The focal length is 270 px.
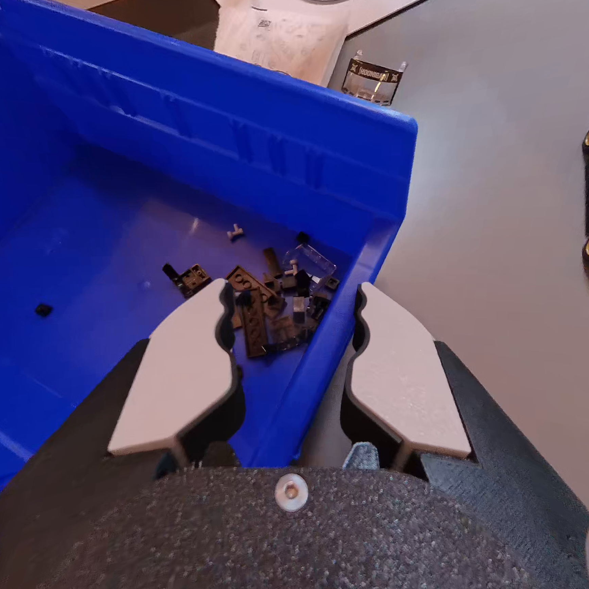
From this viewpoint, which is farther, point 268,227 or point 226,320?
point 268,227

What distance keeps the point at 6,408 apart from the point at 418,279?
269 millimetres

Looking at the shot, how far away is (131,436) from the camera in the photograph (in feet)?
0.198

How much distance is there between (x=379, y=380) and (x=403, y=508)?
0.104ft

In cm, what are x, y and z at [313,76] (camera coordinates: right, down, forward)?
(1.7, -19.1, 24.7)

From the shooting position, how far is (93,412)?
65mm

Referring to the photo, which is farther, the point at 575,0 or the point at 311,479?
the point at 575,0

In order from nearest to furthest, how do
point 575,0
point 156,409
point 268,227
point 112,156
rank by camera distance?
point 156,409
point 268,227
point 112,156
point 575,0

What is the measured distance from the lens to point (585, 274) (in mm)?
192

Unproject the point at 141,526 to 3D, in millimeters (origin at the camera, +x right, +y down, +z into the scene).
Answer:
(-25, 38, 43)

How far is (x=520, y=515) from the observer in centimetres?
4.8

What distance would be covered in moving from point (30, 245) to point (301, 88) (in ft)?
0.802

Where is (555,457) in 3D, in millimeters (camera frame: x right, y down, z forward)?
(156, 97, 160)

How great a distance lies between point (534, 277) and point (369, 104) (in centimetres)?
17.3

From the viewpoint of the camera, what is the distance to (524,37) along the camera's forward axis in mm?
263

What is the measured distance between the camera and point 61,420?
6.59 inches

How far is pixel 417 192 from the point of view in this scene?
221 mm

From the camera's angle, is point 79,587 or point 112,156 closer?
point 79,587

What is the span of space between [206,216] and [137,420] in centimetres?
18.8

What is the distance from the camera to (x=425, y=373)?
77mm

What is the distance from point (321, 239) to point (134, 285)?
146mm

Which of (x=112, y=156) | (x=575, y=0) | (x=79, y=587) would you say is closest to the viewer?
(x=79, y=587)

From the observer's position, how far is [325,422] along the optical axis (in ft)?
0.570
